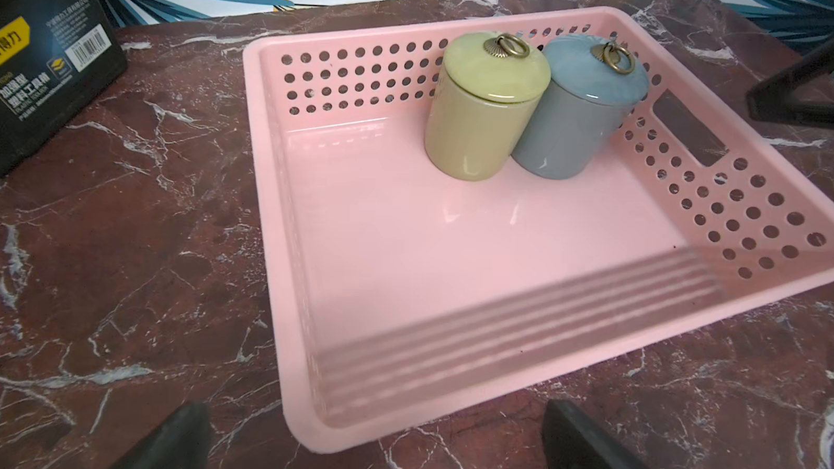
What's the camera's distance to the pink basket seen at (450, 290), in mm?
The pink basket seen at (450, 290) appears at a camera distance of 258 millimetres.

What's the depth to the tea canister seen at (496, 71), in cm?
In camera coordinates, the tea canister seen at (496, 71) has a depth of 24.4 centimetres.

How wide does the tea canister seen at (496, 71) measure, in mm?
Measured across, the tea canister seen at (496, 71) comes to 72 millimetres.

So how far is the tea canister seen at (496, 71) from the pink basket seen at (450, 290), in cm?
In the real scene, the tea canister seen at (496, 71) and the pink basket seen at (450, 290) are separated by 14.8 centimetres, point to point.

